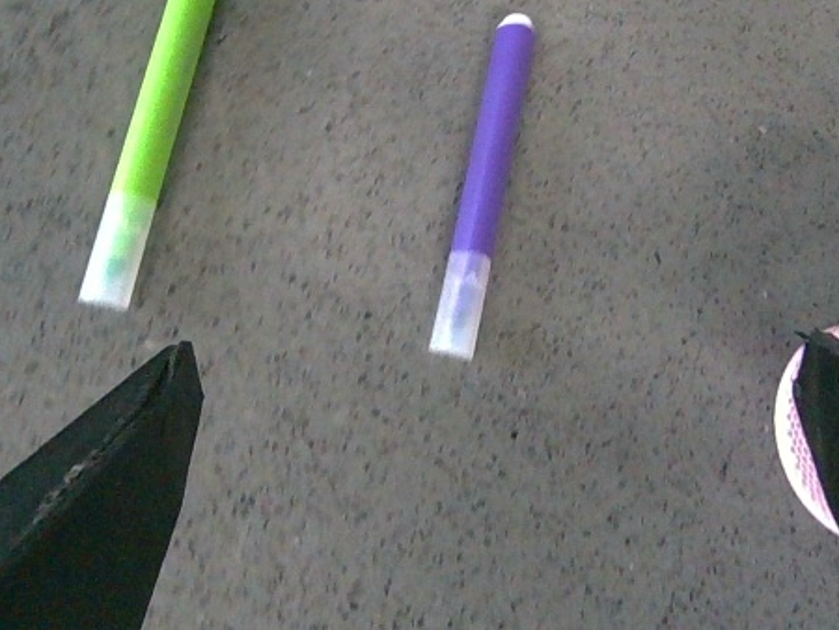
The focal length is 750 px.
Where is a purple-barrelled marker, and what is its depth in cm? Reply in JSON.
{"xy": [465, 287], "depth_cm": 25.7}
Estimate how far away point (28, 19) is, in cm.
25.5
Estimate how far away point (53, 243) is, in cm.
23.7
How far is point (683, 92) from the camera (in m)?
0.308
